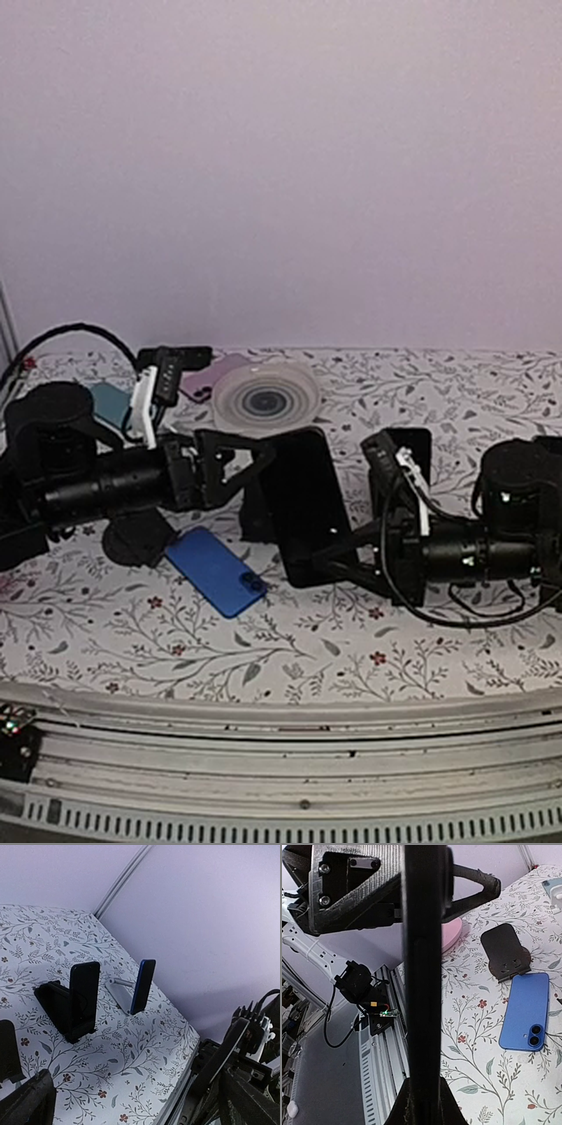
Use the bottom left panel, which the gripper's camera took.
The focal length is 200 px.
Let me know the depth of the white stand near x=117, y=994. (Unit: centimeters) about 56.0 centimeters
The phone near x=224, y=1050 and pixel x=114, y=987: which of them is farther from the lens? pixel x=114, y=987
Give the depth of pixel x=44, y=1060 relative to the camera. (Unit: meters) about 0.301 meters
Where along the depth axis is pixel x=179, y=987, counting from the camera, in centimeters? about 76.7 centimeters
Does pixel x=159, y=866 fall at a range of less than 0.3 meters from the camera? no
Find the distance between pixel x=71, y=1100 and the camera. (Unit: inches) about 11.1 inches
